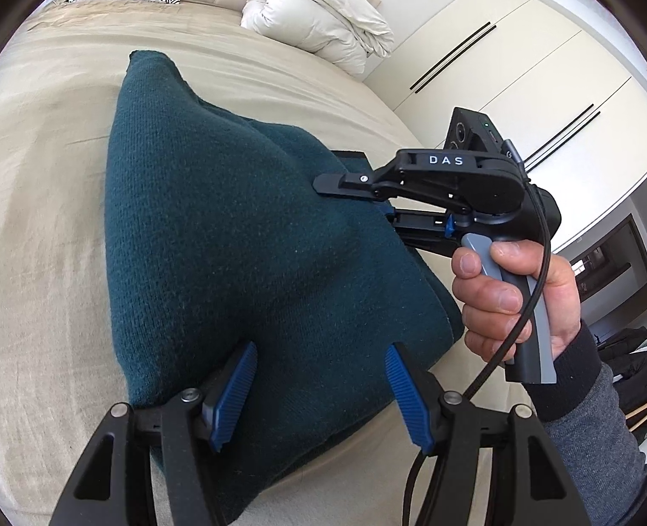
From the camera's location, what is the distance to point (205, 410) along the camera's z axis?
2.45 inches

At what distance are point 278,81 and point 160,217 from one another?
43.9cm

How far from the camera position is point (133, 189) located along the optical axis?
0.260 ft

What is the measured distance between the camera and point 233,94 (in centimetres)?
26.4

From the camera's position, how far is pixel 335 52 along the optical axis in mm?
875

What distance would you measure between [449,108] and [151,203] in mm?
1985

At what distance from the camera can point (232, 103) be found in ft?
0.817

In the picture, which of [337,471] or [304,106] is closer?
[337,471]

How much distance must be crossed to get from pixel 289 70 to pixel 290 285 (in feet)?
1.897

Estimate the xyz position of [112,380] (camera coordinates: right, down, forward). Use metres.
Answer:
(-0.091, 0.049, 0.076)

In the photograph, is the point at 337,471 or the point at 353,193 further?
the point at 353,193

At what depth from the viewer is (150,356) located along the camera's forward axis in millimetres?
71

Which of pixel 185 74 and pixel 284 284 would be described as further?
pixel 185 74

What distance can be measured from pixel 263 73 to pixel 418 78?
6.008 ft

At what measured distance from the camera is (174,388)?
74mm

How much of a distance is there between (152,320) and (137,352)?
0.013 meters

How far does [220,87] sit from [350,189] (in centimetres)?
24.4

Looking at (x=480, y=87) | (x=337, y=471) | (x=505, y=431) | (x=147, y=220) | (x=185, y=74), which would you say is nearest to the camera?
(x=505, y=431)

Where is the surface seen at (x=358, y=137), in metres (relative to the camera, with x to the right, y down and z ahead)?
(0.062, -0.226, 0.427)

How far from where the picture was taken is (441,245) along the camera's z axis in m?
0.201

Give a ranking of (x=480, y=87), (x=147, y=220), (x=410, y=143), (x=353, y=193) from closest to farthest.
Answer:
(x=147, y=220) < (x=353, y=193) < (x=410, y=143) < (x=480, y=87)

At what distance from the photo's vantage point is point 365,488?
4.49 inches

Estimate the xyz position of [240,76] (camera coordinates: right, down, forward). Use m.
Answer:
(-0.126, -0.290, 0.313)
